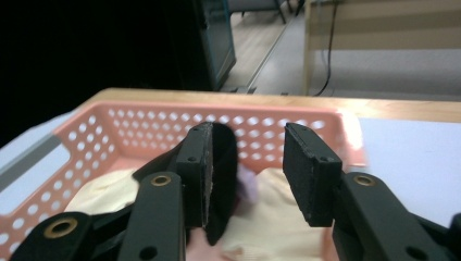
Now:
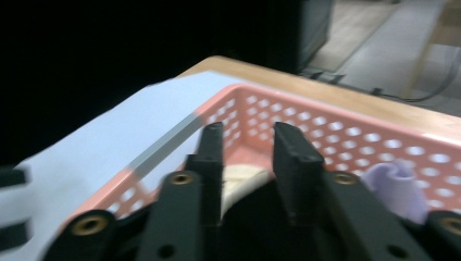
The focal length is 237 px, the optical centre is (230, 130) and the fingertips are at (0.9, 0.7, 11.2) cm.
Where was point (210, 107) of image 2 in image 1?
[67, 125]
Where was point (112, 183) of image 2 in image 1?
out of view
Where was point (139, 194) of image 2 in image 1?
out of view
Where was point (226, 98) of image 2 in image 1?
[85, 116]
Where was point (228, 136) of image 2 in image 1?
[100, 150]
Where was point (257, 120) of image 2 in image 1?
[127, 130]
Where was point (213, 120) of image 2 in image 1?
[74, 137]
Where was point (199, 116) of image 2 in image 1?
[54, 136]
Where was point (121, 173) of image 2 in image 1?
out of view
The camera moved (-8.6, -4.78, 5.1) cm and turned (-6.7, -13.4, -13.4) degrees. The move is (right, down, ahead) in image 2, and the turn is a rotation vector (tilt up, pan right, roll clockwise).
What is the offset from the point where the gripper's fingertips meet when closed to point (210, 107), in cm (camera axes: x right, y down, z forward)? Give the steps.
In image 1: (67, 125)
Lens distortion: small
With the camera's turn undone = (67, 125) rotated by (6.7, 13.4, 13.4) degrees = (144, 71)
Disparity in x = 144 - 210 = -66 px
Pixels from centre = 144 - 230 = -86 px
Depth = (focal length · move right - pixels from centre · move ahead) / disparity = (237 · (-8.6) - (-86) · 5.1) / (-66) = (-2038.2 - (-438.6)) / (-66) = -1599.6 / (-66) = 24.2 cm
Right of the camera = (x - centre x) · depth / focal length = (210 - 230) · 24.2 / 237 = -2.0 cm
Down from the camera = (y - centre y) · depth / focal length = (107 - 130) · 24.2 / 237 = -2.3 cm
Offset = (right, down, depth) - fingertips = (-2.0, -2.3, 24.2) - (0.9, 0.7, 11.2) = (-2.9, -3.0, 13.0) cm
Is that point where the fingertips would close? no
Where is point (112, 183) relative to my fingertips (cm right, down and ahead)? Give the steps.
In image 1: out of view, so can't triangulate
Depth by eye ≈ 17.9 cm
Right of the camera = (x - centre x) · depth / focal length = (112 - 230) · 17.9 / 237 = -8.9 cm
Down from the camera = (y - centre y) · depth / focal length = (183 - 130) · 17.9 / 237 = 4.0 cm
Offset = (right, down, depth) - fingertips = (-8.9, 4.0, 17.9) - (0.9, 0.7, 11.2) = (-9.8, 3.3, 6.7) cm
Is that point where the fingertips would close? no
